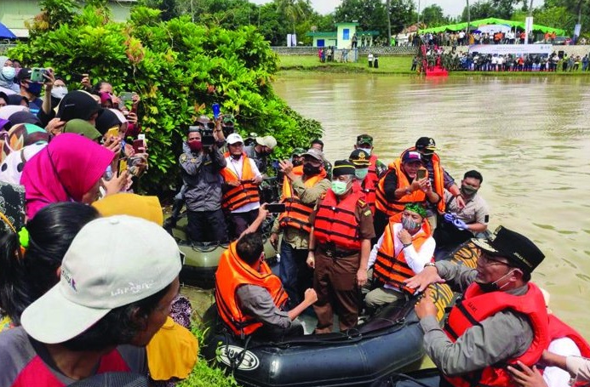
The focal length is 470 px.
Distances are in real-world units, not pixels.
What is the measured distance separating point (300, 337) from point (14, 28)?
34.0 meters

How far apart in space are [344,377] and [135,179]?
427 cm

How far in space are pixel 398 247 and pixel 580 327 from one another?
8.85 ft

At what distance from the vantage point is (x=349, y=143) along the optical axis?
14716 millimetres

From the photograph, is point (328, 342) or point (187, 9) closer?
point (328, 342)

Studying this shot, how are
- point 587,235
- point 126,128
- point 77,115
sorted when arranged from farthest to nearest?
point 587,235, point 126,128, point 77,115

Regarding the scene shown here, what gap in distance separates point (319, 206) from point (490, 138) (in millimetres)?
12555

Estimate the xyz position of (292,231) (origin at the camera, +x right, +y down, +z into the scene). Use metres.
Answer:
(-0.03, 0.42, 5.15)

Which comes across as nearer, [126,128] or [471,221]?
[126,128]

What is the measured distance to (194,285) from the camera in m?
5.83

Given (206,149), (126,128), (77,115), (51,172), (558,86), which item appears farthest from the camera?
(558,86)

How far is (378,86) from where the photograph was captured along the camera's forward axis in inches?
1218

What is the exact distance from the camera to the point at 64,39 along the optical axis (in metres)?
6.33

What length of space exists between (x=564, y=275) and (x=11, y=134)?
22.7 ft

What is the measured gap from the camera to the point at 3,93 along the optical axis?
4994mm

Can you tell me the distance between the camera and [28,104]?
18.3 ft

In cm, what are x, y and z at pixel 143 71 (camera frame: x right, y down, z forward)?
(-221, -177, 686)

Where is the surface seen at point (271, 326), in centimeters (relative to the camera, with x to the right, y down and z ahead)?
(-20, 108, 382)

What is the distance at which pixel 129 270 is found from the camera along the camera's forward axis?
46.6 inches

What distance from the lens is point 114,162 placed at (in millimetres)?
3434

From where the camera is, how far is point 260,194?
267 inches

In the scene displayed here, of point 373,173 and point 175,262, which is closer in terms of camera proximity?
point 175,262

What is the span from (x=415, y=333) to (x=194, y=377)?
2022mm
